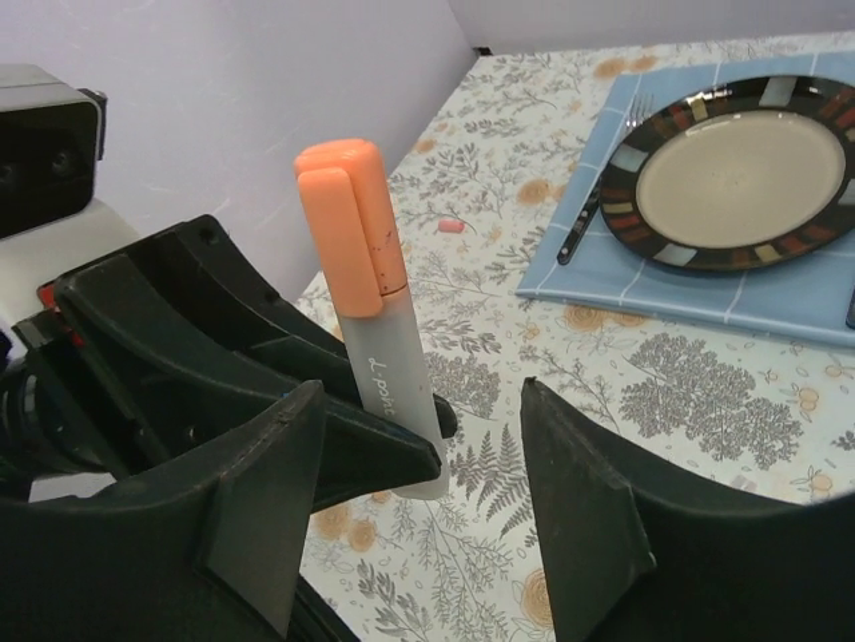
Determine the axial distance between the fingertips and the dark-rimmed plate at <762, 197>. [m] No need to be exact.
0.28 m.
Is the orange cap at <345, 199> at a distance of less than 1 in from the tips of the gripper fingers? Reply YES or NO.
NO.
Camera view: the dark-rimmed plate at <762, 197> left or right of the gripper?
Right.
